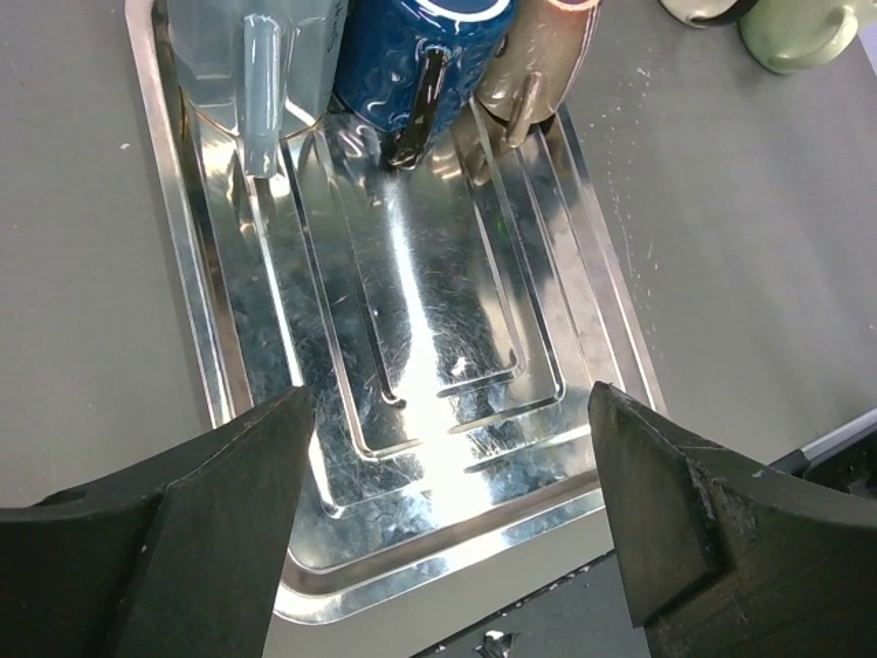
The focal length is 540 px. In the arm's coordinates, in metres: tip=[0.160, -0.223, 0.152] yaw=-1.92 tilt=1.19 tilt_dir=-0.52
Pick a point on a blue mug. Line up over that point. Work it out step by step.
Blue mug: at (415, 55)
Spot straight below the gripper: (347, 438)
Gap right in the image ~ 0.010 m
Gap up in the image ~ 0.181 m
Image right, in the arm's axes = (cos(yaw), sin(yaw)) = (cos(-1.92), sin(-1.92)) = (-0.342, -0.940)
Image up, in the arm's axes = (-sin(yaw), cos(yaw)) = (0.940, -0.342)
Move = gap right * image right + gap up * image up = 0.010 * (-0.342, -0.940) + 0.181 * (0.940, -0.342) = (0.167, -0.071) m
Goal = tip + move = (0.160, -0.223) + (0.167, -0.071) = (0.327, -0.294) m
Distance to move = sqrt(0.167**2 + (-0.071)**2) = 0.181 m
Lined up already (within 0.02 m)? 0.181 >= 0.02, so no
